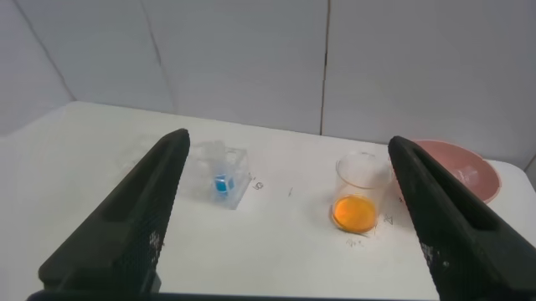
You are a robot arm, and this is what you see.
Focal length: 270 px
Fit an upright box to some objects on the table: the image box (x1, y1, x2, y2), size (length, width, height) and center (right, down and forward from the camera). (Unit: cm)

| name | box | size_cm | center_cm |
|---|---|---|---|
| clear cup | [332, 152, 393, 232] | [8.5, 8.5, 10.3] | [14.7, 6.6, 42.7] |

